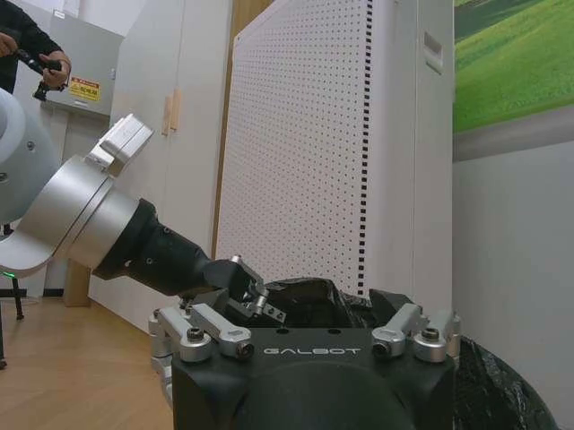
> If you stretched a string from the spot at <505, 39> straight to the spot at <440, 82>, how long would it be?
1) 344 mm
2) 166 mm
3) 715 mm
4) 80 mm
1) 344 mm
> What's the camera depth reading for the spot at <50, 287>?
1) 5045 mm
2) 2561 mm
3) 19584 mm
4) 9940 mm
2) 2561 mm
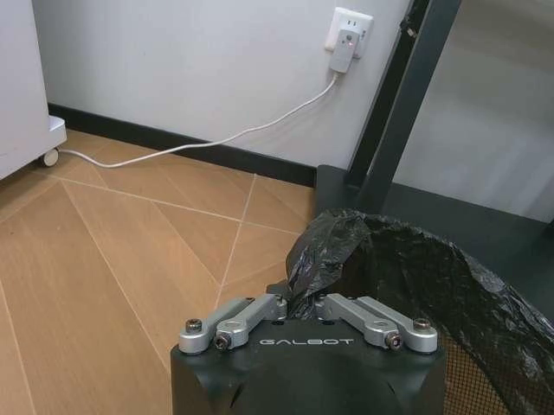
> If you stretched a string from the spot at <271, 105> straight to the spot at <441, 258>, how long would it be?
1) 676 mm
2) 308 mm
1) 676 mm
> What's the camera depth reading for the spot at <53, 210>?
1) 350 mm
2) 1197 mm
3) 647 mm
3) 647 mm
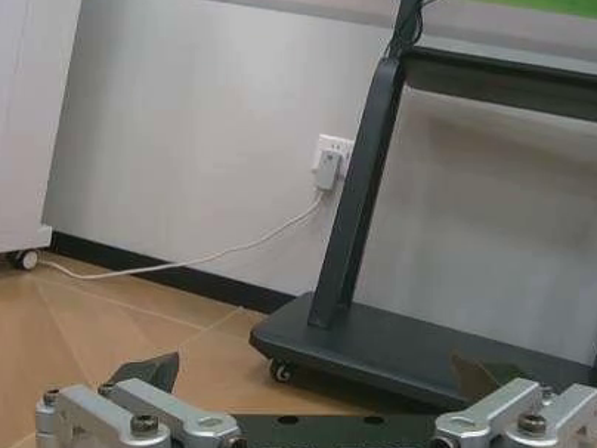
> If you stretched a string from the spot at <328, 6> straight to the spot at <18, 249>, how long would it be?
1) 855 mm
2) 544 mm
1) 855 mm
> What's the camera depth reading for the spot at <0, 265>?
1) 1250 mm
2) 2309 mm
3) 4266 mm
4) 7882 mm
1) 1250 mm
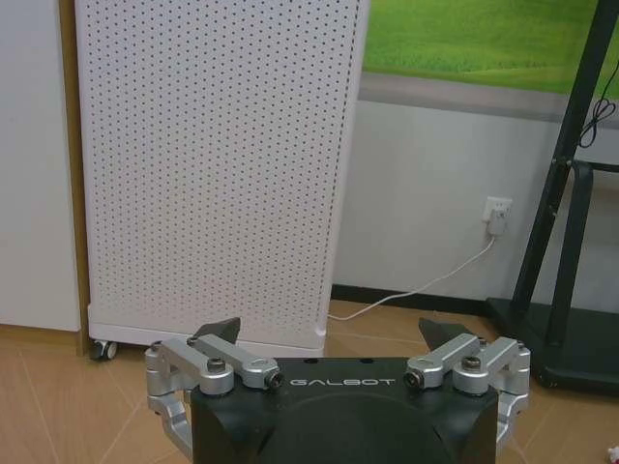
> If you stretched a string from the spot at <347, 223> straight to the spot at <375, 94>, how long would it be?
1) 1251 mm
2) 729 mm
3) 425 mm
3) 425 mm
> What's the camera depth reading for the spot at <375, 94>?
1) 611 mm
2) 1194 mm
2) 1194 mm
